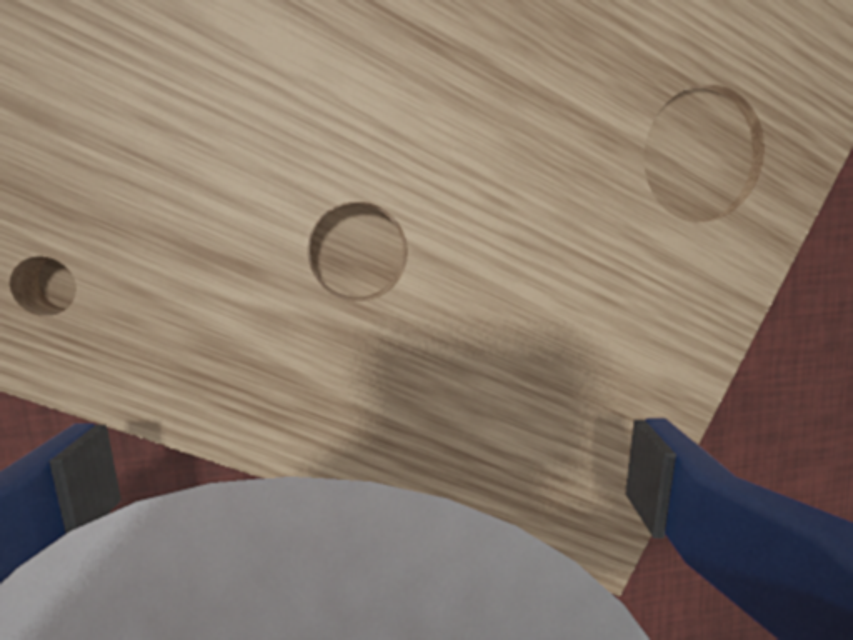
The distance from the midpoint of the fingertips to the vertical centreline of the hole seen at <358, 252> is 4.2 cm.
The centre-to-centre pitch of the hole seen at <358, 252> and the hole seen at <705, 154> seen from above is 9.4 cm.
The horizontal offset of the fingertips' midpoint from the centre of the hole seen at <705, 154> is 11.2 cm.
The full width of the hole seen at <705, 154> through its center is 3.5 cm.
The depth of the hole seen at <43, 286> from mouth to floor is 1.1 cm.
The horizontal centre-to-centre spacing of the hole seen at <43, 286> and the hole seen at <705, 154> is 16.4 cm.
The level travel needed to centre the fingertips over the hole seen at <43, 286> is 7.9 cm.
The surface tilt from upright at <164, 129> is 90°.
